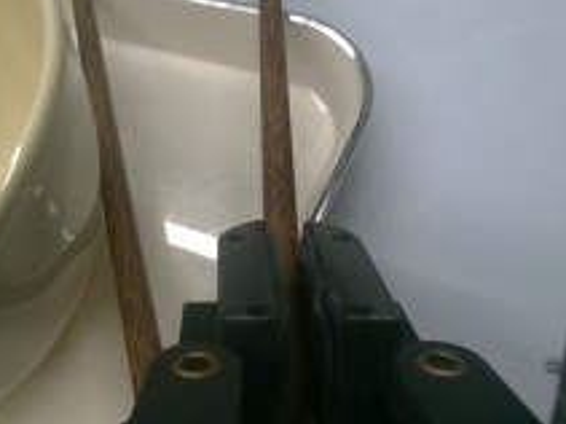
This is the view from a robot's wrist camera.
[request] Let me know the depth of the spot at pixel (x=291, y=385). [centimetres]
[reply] 8.7 centimetres
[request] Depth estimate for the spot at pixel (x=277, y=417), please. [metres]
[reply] 0.076 metres
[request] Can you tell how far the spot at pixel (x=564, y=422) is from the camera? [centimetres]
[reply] 73.9 centimetres
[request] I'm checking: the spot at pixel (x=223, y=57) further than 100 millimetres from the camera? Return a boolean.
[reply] True
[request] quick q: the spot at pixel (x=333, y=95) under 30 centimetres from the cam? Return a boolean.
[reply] True
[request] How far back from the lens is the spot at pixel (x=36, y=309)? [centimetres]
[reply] 9.9 centimetres
